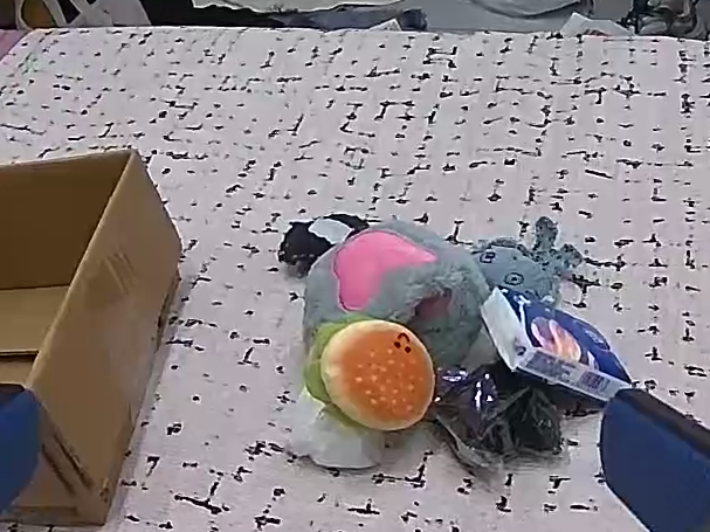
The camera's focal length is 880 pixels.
In terms of depth, which comes first from the camera: the burger-shaped plush located at (366, 370) or the cardboard box located at (35, 275)?
Answer:
burger-shaped plush
Judging by the image, how wide do you think the burger-shaped plush located at (366, 370) is in inches? Number only.
Answer:
2.4
